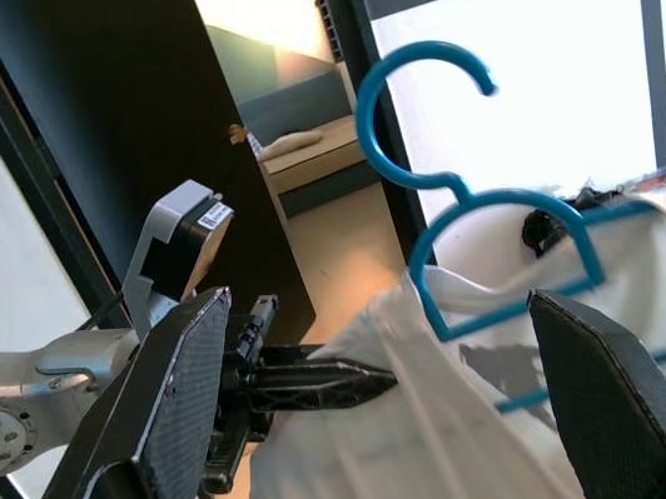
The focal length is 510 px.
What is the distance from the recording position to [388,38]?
41.12 inches

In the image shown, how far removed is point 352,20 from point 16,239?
2.641 feet

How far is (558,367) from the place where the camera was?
9.4 cm

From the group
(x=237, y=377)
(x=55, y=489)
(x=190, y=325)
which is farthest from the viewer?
(x=237, y=377)

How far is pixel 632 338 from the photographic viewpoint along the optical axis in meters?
0.081

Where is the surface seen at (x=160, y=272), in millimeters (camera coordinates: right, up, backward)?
(-77, -10, -228)

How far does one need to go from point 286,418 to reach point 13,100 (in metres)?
1.038

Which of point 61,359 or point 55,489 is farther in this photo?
point 61,359

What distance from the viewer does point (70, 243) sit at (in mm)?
1054

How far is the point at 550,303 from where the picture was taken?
99mm

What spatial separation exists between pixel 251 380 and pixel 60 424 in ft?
0.420

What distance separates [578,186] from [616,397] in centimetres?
124.4

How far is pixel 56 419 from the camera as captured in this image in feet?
0.936

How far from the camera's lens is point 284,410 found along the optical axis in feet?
0.788

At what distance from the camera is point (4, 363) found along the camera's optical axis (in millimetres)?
295

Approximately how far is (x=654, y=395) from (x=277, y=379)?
0.615 feet

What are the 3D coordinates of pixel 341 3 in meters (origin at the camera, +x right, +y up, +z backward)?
(0.017, 0.512, -1.035)

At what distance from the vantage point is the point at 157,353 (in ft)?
0.267

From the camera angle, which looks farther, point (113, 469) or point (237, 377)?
point (237, 377)

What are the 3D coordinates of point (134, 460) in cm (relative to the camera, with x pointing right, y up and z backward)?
(-2.5, -2.7, -6.6)

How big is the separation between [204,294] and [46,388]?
231 mm

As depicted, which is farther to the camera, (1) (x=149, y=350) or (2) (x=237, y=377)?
(2) (x=237, y=377)

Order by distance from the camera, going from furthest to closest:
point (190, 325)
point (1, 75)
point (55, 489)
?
point (1, 75)
point (190, 325)
point (55, 489)
